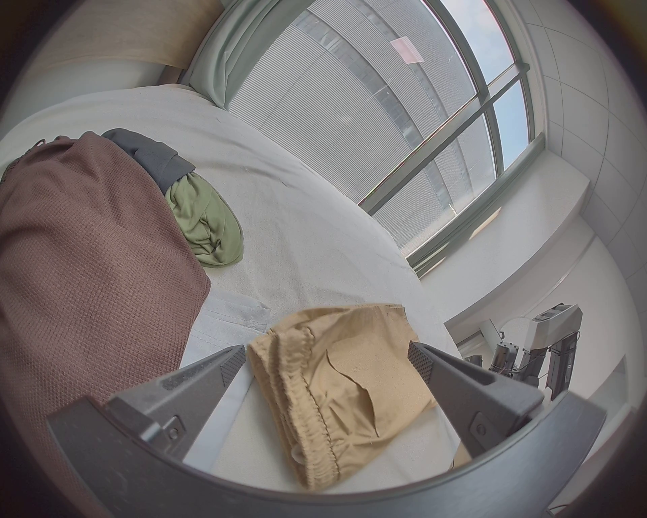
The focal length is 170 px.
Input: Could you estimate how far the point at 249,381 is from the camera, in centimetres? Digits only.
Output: 13.7
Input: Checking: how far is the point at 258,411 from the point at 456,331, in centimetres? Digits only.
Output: 266.5
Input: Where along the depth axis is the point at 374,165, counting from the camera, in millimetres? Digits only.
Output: 1282
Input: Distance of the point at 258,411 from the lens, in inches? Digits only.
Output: 4.9
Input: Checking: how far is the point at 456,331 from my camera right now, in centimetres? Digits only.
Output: 187.3
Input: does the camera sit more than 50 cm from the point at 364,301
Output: Nope.
